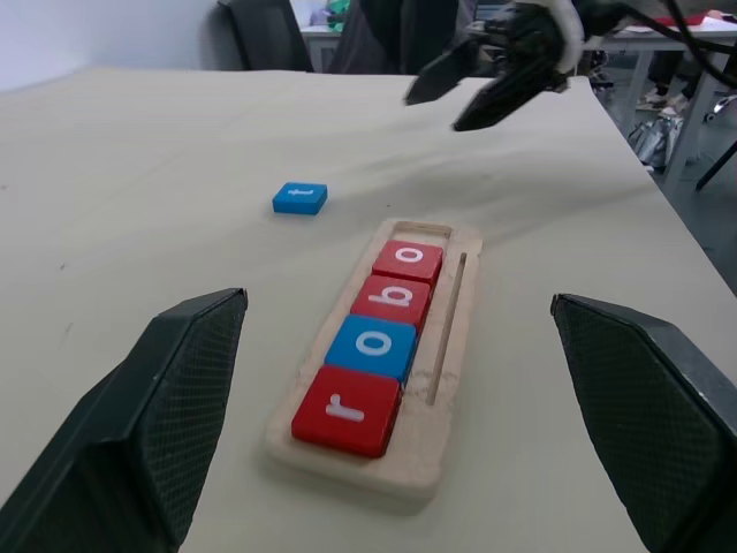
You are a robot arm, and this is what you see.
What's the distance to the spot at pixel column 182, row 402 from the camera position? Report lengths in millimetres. 67 millimetres
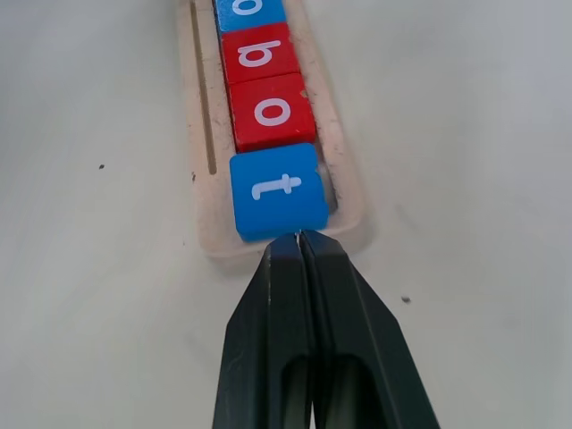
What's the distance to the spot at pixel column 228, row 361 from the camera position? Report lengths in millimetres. 64 millimetres
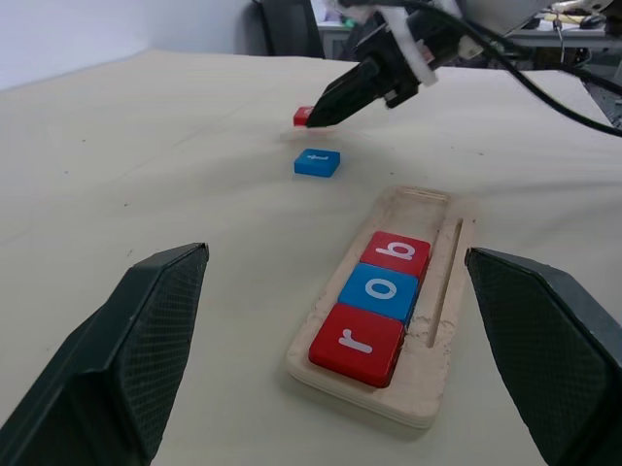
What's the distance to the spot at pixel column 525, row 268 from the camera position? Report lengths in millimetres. 76 millimetres
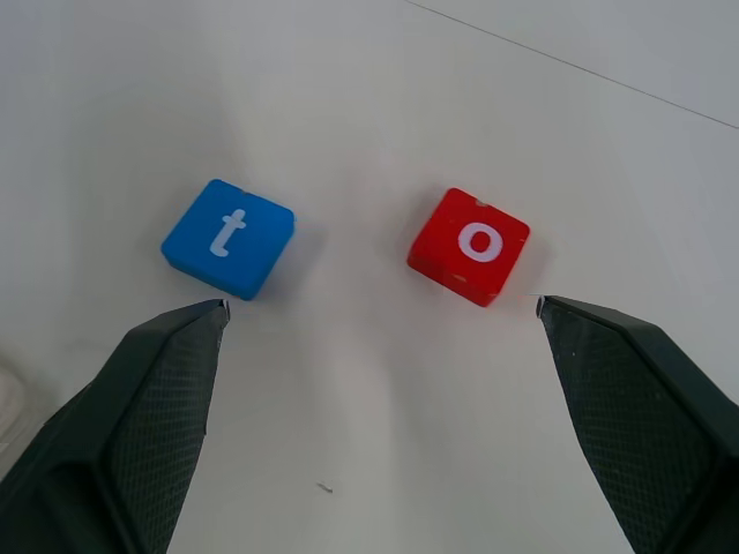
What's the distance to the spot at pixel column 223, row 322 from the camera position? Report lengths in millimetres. 108 millimetres
